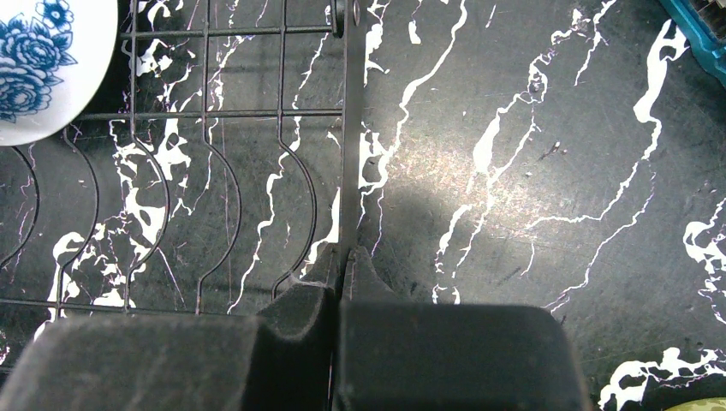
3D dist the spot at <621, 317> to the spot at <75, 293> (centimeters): 27.8
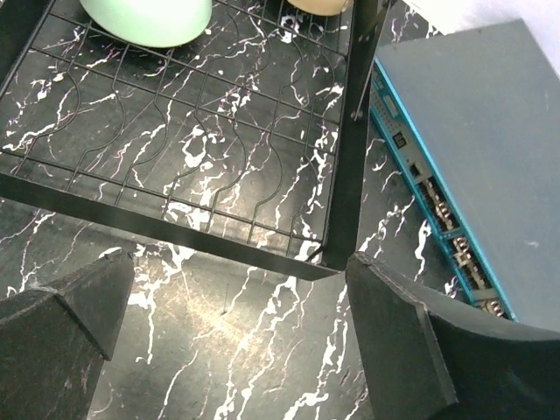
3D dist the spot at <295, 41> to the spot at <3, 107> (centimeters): 29.6
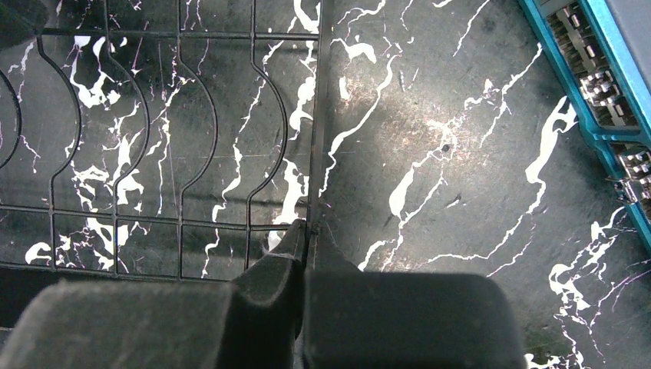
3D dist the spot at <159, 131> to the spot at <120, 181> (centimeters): 3.9
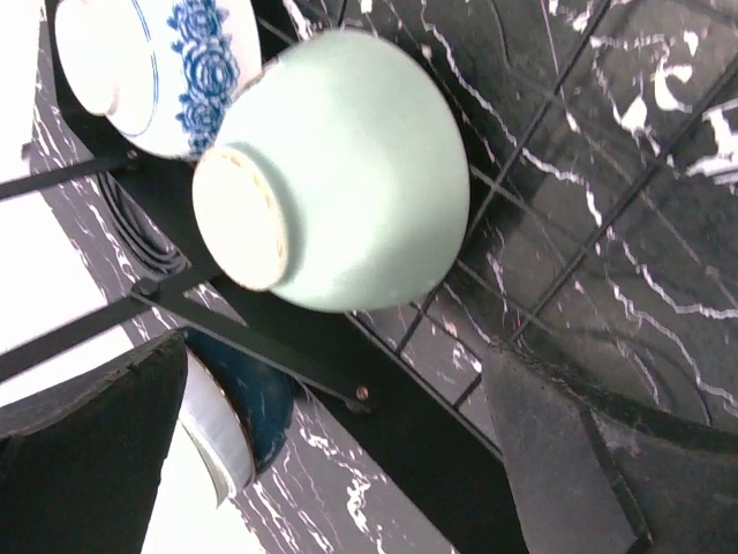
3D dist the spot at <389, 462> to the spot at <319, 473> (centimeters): 21.4
